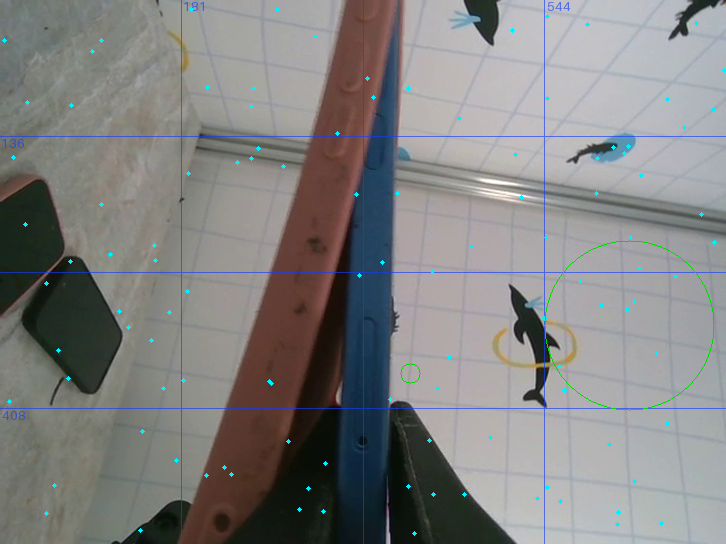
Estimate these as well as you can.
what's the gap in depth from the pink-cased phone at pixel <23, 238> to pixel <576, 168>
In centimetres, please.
39
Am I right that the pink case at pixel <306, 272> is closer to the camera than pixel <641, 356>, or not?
yes
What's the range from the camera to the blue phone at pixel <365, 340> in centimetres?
7
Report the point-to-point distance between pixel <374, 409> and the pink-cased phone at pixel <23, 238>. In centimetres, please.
34
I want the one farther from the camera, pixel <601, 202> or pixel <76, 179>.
pixel <601, 202>
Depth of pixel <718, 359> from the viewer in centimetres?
71
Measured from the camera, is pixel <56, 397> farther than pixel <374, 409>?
yes
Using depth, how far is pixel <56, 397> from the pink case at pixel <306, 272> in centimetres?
43
